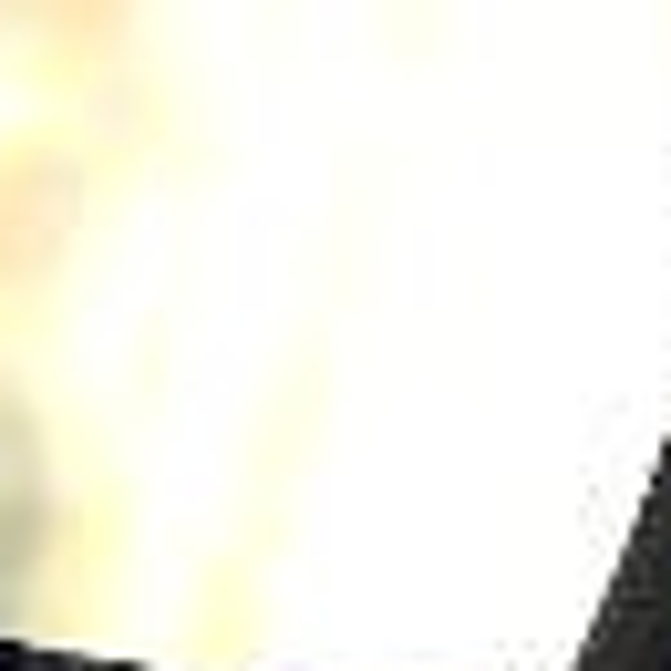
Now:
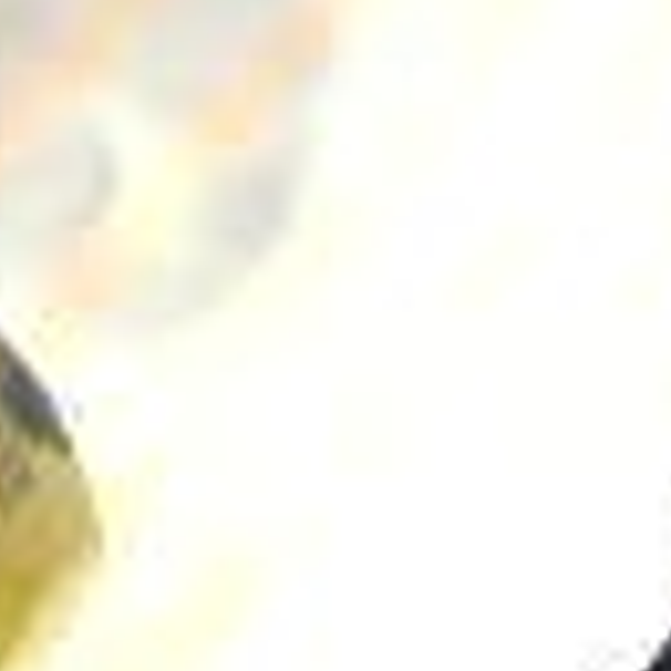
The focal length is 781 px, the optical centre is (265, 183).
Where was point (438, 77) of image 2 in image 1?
out of view
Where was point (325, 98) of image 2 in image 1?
out of view
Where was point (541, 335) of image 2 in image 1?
out of view
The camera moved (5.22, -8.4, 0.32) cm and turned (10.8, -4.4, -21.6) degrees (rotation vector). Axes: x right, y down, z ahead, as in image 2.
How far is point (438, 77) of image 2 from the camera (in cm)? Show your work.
Match in image 1: out of view, so can't triangulate
Estimated depth ≈ 33.1 cm
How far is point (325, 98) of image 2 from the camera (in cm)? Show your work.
Match in image 1: out of view, so can't triangulate
Estimated depth ≈ 32.1 cm
